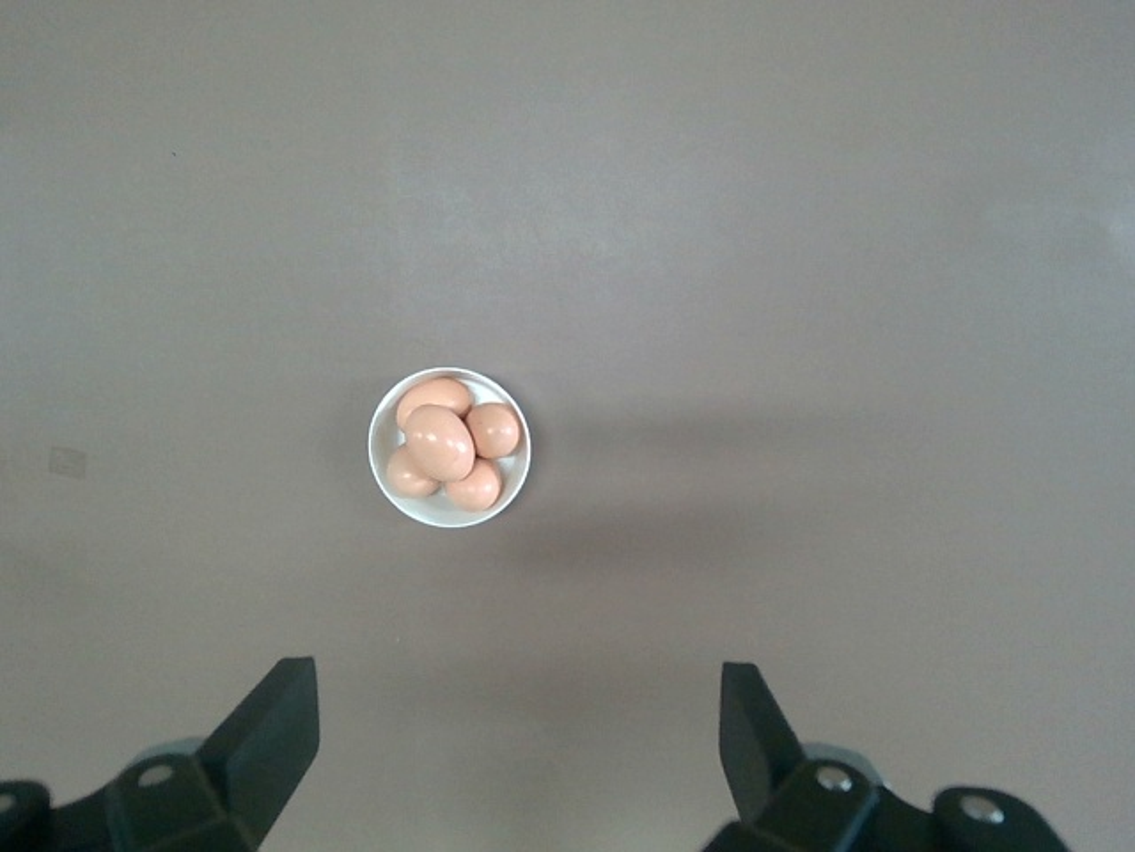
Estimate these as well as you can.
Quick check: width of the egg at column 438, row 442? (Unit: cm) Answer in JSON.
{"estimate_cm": 5}
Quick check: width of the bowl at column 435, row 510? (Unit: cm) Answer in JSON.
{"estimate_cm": 12}
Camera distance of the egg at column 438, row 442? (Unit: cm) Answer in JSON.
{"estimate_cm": 49}
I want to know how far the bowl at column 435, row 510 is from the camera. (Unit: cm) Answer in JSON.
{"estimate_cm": 52}
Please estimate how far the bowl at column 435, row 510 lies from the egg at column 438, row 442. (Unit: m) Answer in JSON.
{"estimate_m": 0.06}
